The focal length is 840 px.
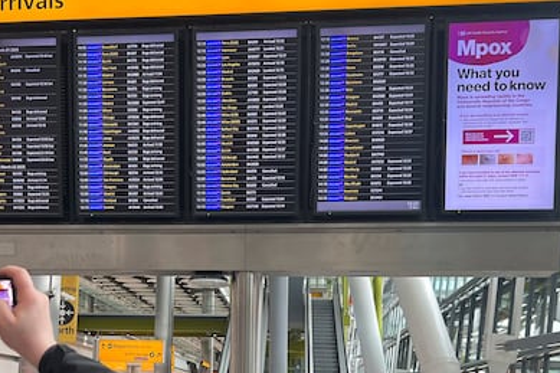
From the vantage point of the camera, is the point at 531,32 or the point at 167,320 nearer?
the point at 531,32

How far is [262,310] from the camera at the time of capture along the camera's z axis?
452 centimetres

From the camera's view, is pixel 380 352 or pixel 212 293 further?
pixel 212 293

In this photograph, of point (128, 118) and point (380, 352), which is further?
point (380, 352)

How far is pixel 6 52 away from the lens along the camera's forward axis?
462 cm

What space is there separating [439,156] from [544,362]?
1794cm

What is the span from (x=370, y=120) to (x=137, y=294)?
50083 millimetres

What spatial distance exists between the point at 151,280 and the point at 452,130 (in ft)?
133

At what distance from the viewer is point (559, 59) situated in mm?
4320

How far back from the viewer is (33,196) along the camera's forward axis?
454 cm

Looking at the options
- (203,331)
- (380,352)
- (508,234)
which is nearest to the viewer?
(508,234)

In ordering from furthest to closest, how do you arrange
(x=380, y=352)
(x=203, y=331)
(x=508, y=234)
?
(x=203, y=331) > (x=380, y=352) > (x=508, y=234)

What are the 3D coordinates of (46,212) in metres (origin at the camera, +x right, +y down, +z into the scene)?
(-1.27, 0.14, 4.51)

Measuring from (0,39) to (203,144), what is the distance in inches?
51.4

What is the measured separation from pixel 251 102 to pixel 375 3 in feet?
2.68

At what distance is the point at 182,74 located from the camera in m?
4.51

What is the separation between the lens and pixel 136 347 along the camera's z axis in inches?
699

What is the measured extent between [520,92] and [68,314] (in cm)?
1691

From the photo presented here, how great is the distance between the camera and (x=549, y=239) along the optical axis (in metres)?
4.25

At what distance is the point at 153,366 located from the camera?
17.8 meters

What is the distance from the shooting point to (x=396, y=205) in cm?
432

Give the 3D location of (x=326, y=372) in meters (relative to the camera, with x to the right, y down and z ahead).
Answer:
(1.47, 5.93, 26.65)

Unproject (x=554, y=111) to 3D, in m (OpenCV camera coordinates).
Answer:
(1.38, -0.37, 4.31)
